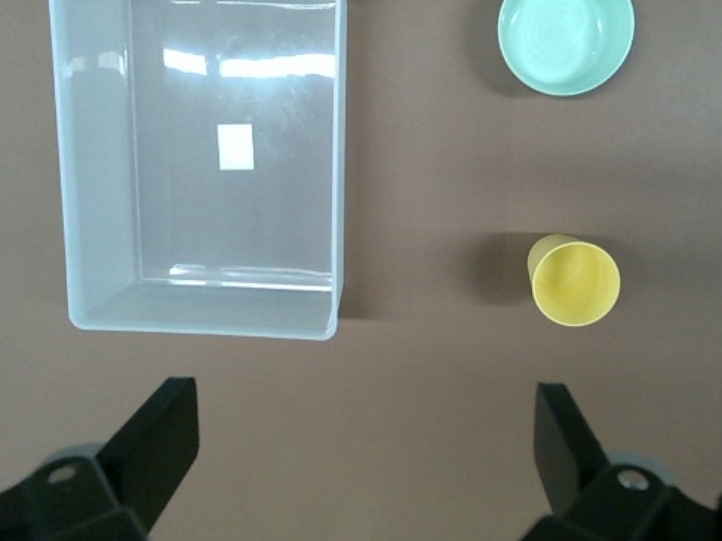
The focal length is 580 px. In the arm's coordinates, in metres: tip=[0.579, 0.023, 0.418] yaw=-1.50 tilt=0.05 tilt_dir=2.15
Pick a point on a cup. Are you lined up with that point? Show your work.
Cup: pixel (574, 276)
Spot straight below the gripper: (410, 212)
Gap right in the picture ~ 0.163 m
Gap up in the picture ~ -0.067 m
Picture right, in the arm's axes = (cos(yaw), sin(yaw)) = (cos(-1.50), sin(-1.50)) = (0.071, -0.997)
Picture up, in the arm's axes = (-sin(yaw), cos(yaw)) = (0.997, 0.071)
Move = gap right * picture right + gap up * picture up = 0.163 * (0.071, -0.997) + (-0.067) * (0.997, 0.071) = (-0.055, -0.167) m
New position = tip + move = (0.579, 0.023) + (-0.055, -0.167) = (0.524, -0.144) m
Distance to move = sqrt((-0.055)**2 + (-0.167)**2) = 0.176 m
Lined up (within 0.02 m)? 0.176 >= 0.02, so no
